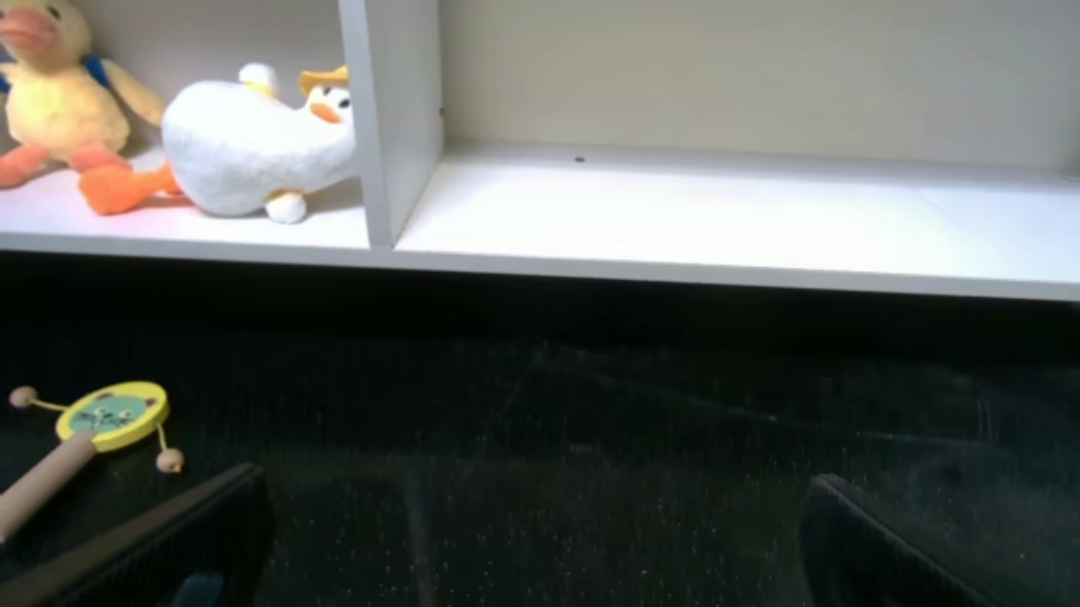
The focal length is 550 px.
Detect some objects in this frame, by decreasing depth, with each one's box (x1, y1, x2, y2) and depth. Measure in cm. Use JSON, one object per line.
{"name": "white shelf", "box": [397, 147, 1080, 300], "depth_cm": 36.1}
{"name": "yellow duck plush toy", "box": [0, 0, 164, 189], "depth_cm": 36.0}
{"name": "white shelf", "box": [0, 170, 368, 265], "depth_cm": 32.6}
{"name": "white duck plush toy", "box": [79, 64, 356, 223], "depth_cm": 30.5}
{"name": "yellow rattle drum", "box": [0, 381, 184, 545], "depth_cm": 29.9}

